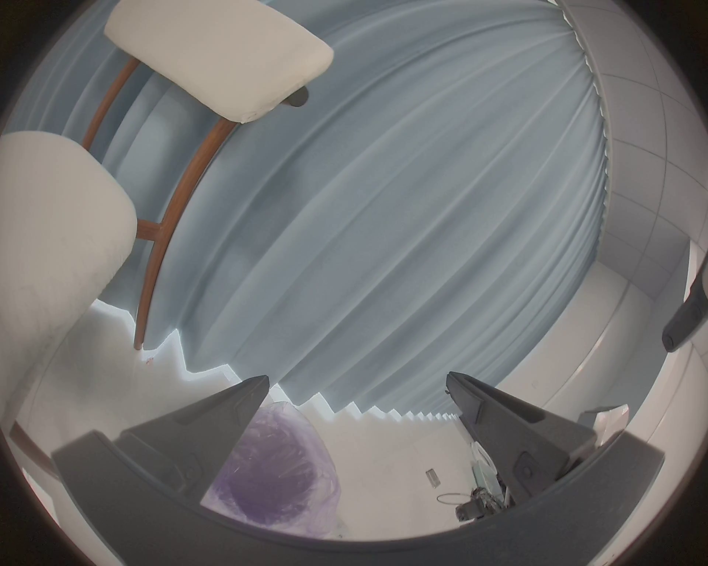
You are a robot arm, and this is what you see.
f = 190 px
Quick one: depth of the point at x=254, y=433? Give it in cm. Looks like 29.1 centimeters.
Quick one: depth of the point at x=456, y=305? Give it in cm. Looks like 60.2 centimeters.
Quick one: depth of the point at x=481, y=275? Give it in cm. Looks like 57.5 centimeters.
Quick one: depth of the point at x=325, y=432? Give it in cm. Looks like 62.9 centimeters.
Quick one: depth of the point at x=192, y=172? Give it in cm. Looks like 21.8 centimeters.
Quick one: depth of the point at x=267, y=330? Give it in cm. Looks like 50.0 centimeters.
